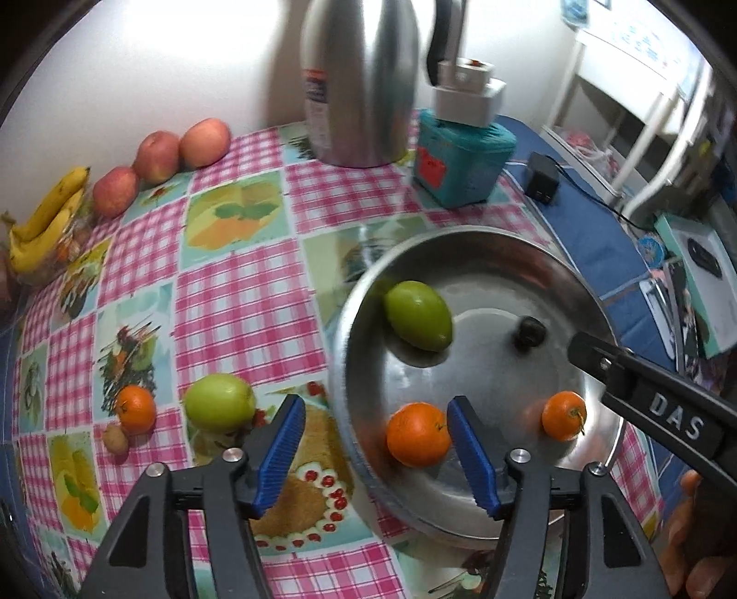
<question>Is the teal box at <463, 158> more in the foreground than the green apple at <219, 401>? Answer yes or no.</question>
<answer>No.</answer>
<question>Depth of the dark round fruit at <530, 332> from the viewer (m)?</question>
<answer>Roughly 0.191 m from the viewpoint.</answer>
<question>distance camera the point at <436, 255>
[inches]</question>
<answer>Depth: 8.3 in.</answer>
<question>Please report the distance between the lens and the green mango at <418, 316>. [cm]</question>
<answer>Maybe 17.7 cm.</answer>
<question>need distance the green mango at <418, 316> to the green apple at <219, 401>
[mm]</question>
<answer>approx 134 mm</answer>
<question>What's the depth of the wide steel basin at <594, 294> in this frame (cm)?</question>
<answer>It's about 19.2 cm away.</answer>
